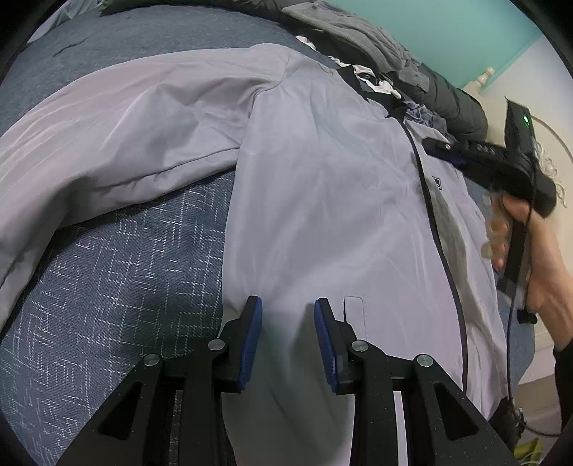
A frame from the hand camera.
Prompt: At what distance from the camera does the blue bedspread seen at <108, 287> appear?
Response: About 82 millimeters

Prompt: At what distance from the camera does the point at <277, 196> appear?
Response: About 132 millimeters

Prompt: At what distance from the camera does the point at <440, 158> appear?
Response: About 212 millimeters

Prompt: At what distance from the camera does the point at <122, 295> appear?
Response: About 85 millimeters

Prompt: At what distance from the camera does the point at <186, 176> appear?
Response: About 115 millimeters

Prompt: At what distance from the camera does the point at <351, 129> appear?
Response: About 214 millimeters

